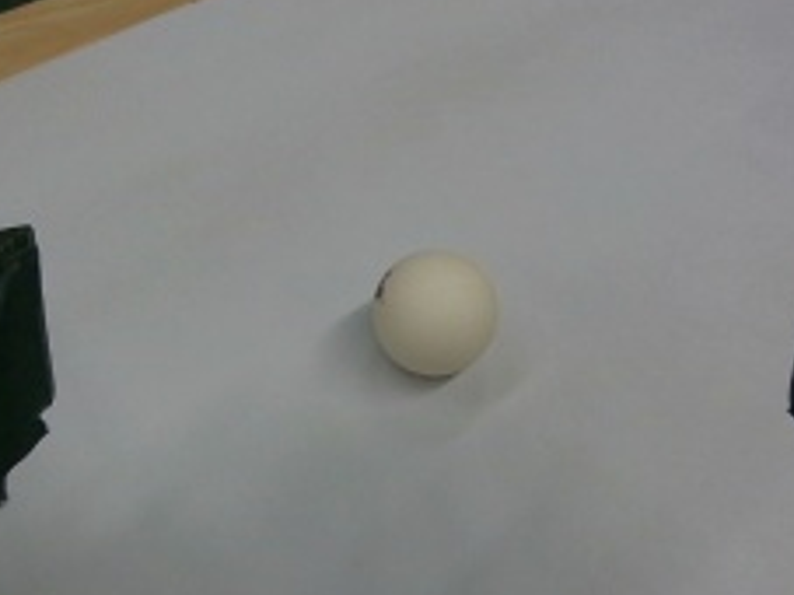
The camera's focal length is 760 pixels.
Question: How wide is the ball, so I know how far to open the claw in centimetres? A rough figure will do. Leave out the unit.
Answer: 4

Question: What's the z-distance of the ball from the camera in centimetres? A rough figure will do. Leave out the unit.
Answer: 23

